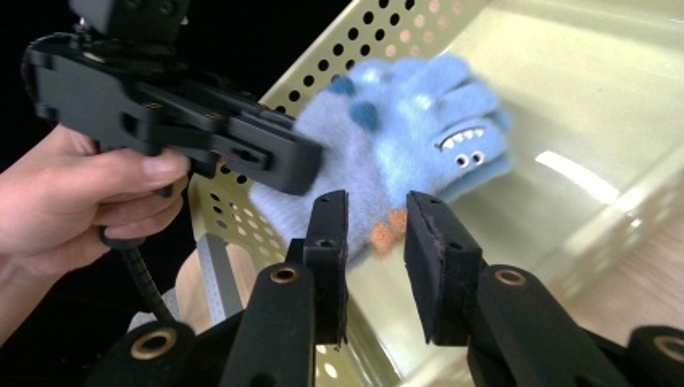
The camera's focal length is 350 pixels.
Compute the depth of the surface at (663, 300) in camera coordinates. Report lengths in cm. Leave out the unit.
14.5
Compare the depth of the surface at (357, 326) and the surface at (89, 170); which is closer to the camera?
surface at (89, 170)
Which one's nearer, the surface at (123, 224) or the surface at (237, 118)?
surface at (237, 118)
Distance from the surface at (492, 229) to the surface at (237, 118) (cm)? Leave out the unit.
14.9
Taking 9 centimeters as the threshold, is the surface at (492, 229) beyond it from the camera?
yep
